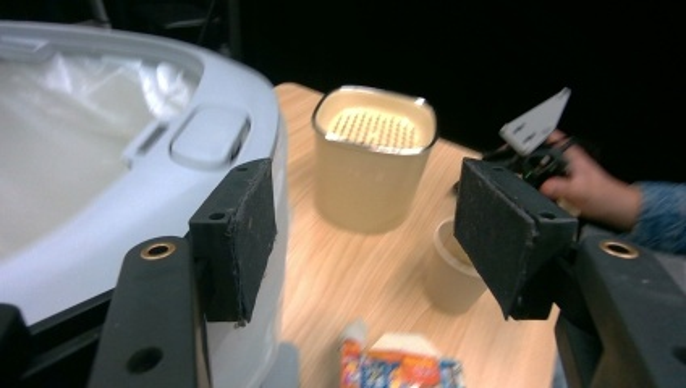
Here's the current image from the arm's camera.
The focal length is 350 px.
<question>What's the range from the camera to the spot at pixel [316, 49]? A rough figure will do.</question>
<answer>~1.45m</answer>
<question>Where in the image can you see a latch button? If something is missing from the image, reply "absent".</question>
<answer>[204, 133]</answer>
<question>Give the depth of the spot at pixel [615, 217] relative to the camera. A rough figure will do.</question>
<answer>~0.44m</answer>
